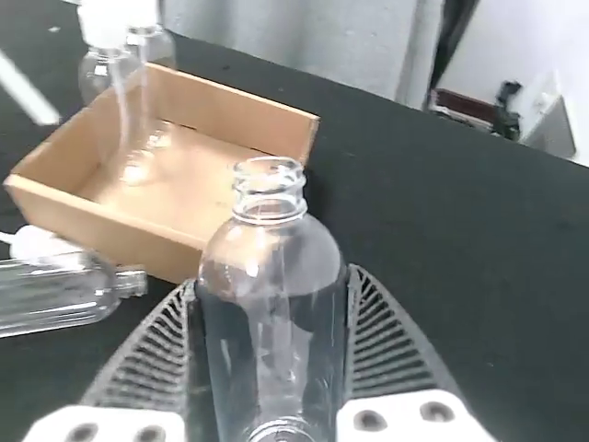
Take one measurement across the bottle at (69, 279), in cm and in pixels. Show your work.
Actual size ≈ 4.4 cm
Edge pixels: (67, 254), (75, 325)
Size in pixels = √((75 - 67)² + (325 - 254)²) = 71 px
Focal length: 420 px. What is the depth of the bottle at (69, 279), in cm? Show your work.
Depth = focal length · actual size / size in pixels = 420 · 4.4 / 71 = 26.0 cm
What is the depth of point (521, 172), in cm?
37.3
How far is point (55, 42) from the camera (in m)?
0.42
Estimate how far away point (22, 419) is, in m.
0.21
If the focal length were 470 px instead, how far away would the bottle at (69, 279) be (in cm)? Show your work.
Depth = focal length · actual size / size in pixels = 470 · 4.4 / 71 = 29.1 cm
